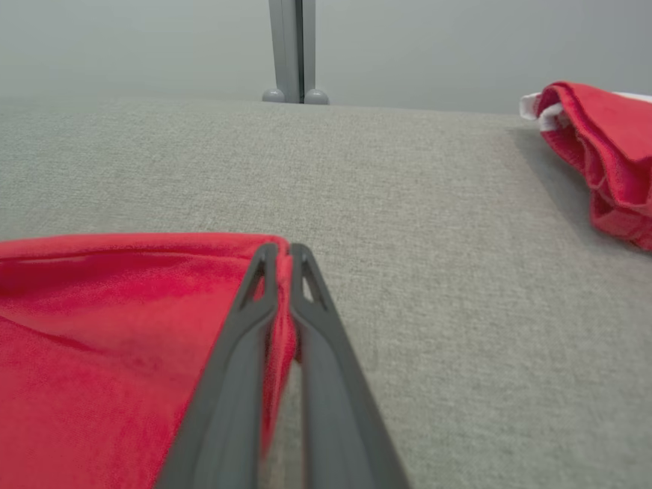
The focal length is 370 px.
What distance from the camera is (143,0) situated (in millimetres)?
511

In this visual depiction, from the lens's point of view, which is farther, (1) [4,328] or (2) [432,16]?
(2) [432,16]

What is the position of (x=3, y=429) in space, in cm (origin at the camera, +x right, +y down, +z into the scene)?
(-10.8, 6.3, 11.0)

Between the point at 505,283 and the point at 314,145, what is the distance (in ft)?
0.484

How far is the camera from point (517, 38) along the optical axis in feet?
1.641

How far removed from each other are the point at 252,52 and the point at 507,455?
590 mm

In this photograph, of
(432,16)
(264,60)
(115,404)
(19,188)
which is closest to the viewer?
(115,404)

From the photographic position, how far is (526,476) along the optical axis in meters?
0.122

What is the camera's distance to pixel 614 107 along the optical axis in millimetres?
207

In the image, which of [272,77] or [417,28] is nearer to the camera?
[417,28]

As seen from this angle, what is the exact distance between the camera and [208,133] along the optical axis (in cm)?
26.4

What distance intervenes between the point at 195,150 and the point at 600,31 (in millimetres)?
540

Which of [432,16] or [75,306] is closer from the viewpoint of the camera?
[75,306]

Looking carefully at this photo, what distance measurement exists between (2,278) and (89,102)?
250 mm

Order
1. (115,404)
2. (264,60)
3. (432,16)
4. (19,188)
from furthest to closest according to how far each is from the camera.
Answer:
1. (264,60)
2. (432,16)
3. (19,188)
4. (115,404)

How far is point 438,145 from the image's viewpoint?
258mm

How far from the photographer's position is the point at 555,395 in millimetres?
140

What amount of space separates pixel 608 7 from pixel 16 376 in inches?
26.15

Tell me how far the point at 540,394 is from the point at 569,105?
0.160m

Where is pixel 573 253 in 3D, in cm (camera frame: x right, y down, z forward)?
(11.8, 0.4, 18.7)

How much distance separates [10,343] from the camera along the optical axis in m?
0.130

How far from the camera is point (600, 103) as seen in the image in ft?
0.686

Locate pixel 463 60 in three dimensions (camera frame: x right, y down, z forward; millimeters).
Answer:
(193, -260, 530)
